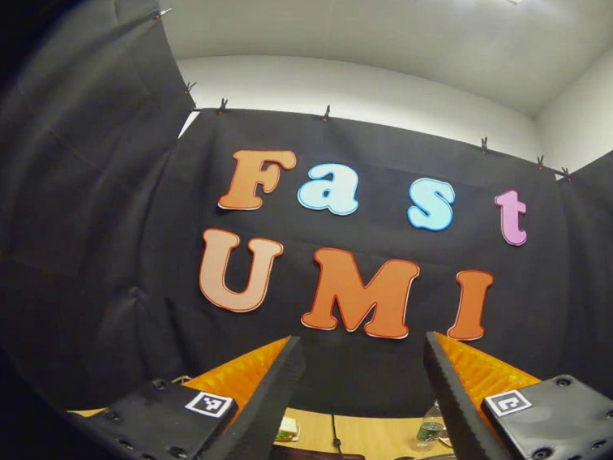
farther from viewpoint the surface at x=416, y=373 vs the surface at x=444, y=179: The surface at x=444, y=179.
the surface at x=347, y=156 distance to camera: 108 centimetres.
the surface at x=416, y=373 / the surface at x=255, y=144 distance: 130 centimetres.
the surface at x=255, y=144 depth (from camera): 119 centimetres.
